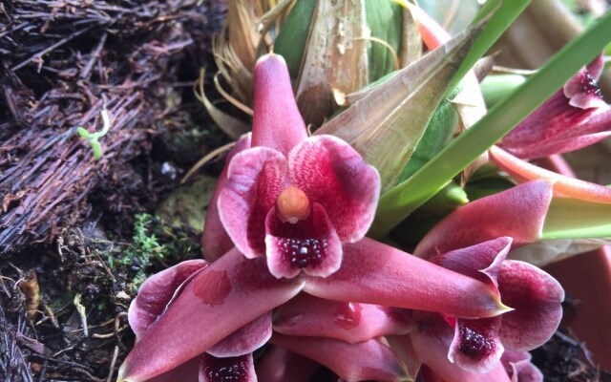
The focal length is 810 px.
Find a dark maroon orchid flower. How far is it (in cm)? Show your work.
Pixel: (294, 186)
Opposite edges: (265, 58), (317, 274)
Size in the image = sqrt((317 - 265)**2 + (274 - 58)**2) = 222 px
True size ~ 2.9 cm
Depth = focal length * true size / size in the image = 810 * 2.9 / 222 = 10.6 cm
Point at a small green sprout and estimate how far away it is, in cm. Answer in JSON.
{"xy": [96, 135], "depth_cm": 13.0}
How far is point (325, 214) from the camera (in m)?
0.11
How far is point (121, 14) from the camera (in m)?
0.14
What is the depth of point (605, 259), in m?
0.15
